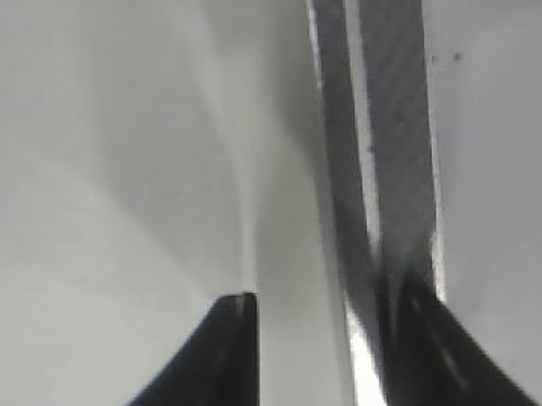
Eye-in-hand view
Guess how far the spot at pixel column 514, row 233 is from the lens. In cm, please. 11.7 centimetres
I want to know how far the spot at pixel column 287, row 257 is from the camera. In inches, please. 4.8 inches
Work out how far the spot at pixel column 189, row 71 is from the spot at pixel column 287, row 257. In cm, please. 3.4 centimetres
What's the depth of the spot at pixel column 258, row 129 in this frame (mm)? 114 millimetres
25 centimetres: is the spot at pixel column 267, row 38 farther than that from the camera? No
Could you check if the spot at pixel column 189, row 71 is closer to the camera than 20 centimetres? Yes
